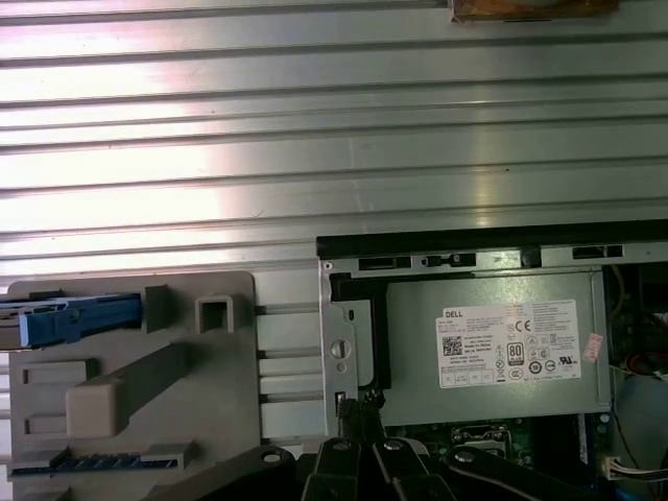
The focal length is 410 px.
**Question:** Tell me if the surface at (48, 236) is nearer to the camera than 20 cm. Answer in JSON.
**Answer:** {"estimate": false}

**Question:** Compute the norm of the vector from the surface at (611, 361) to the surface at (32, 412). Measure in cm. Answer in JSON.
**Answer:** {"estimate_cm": 50.8}

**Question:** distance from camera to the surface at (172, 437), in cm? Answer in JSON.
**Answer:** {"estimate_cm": 36.0}

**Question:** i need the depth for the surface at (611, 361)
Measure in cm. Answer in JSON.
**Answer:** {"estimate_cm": 35.9}

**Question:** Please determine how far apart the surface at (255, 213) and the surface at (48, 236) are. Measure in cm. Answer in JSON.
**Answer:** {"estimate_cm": 18.9}

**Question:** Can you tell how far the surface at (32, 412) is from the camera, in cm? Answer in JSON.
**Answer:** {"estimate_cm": 35.6}

